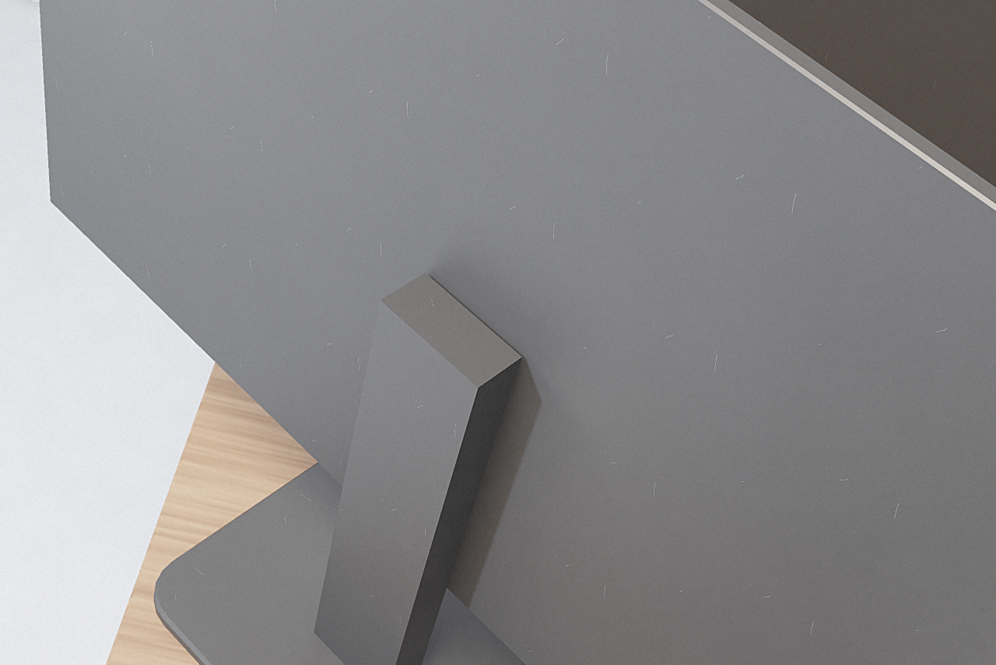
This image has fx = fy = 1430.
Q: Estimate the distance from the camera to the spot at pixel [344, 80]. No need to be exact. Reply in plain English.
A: Estimated at 56 centimetres.
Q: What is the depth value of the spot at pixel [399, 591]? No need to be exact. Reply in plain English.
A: I'd say 67 centimetres.
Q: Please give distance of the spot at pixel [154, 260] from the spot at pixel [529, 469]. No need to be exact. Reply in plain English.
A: roughly 26 centimetres
